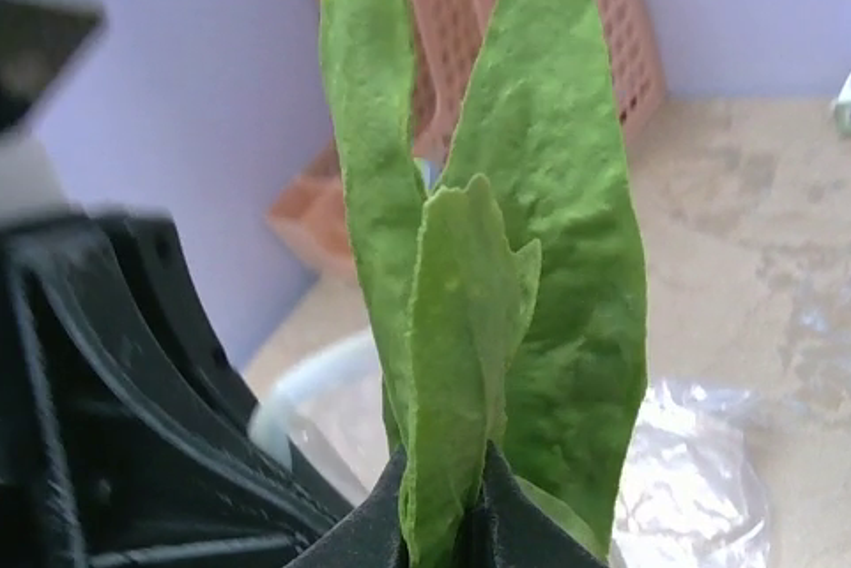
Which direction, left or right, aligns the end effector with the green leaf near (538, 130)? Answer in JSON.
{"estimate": "right"}

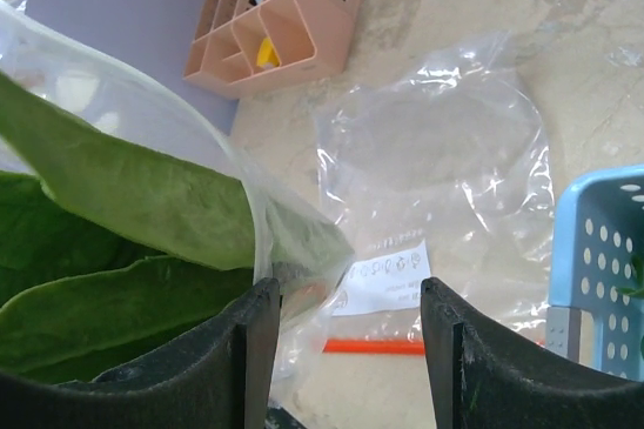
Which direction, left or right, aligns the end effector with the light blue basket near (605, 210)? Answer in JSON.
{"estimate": "right"}

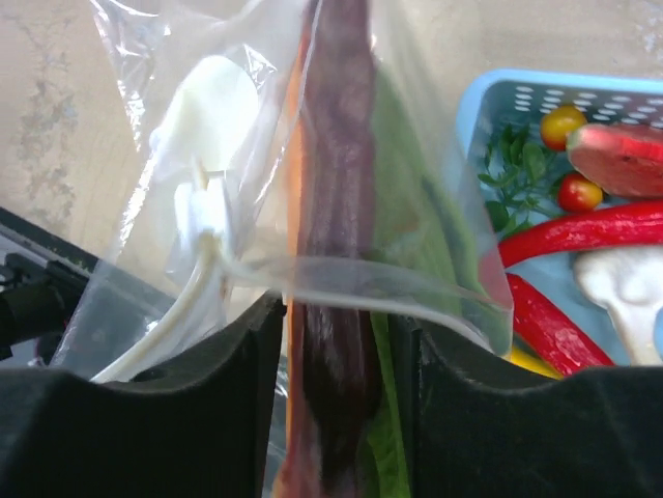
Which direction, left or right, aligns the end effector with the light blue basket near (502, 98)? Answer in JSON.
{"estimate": "right"}

